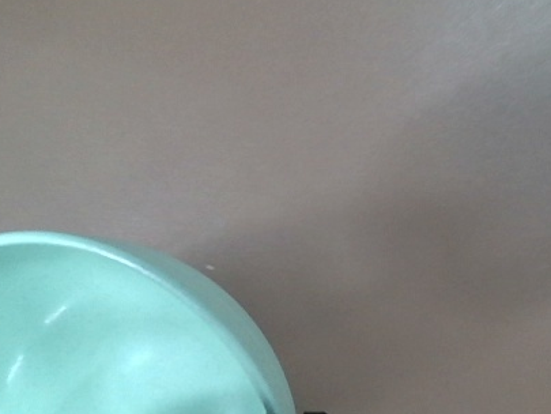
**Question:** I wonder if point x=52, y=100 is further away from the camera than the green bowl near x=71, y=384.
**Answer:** Yes.

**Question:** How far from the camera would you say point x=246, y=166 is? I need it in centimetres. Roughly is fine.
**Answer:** Looks like 35 cm.

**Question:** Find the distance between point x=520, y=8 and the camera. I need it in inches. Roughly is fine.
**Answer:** The camera is 12 in from point x=520, y=8.

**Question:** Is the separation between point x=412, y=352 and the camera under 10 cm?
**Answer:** No.

